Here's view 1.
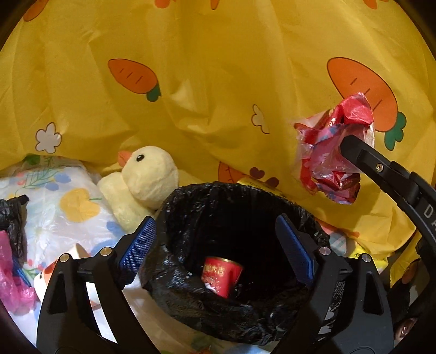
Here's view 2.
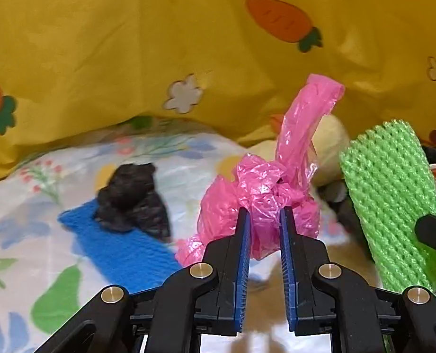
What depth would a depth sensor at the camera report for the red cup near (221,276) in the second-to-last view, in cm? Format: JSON {"result_cm": 22.6}
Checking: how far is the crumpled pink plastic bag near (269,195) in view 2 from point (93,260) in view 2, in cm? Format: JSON {"result_cm": 24.1}
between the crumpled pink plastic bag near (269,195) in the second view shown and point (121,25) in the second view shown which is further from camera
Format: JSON {"result": "point (121,25) in the second view shown"}
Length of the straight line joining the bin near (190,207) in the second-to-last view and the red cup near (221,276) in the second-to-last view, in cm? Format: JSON {"result_cm": 12.1}
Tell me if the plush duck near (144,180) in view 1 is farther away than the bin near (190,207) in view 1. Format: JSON {"result": true}
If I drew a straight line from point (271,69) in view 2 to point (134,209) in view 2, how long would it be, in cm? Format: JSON {"result_cm": 39.4}
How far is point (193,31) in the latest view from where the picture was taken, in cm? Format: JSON {"result_cm": 39.6}
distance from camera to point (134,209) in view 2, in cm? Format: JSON {"result_cm": 31.3}
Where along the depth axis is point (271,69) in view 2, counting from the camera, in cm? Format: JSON {"result_cm": 54.2}
